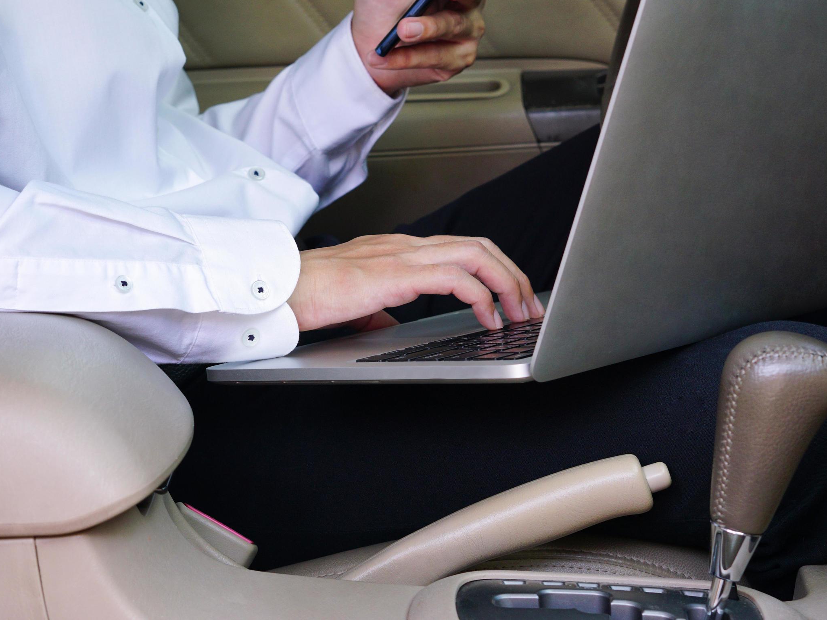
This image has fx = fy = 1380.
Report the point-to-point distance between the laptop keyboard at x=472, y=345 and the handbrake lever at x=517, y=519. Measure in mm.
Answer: 101 mm
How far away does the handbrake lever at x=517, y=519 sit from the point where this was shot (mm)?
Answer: 673 mm
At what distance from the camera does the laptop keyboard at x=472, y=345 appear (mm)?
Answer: 733 mm
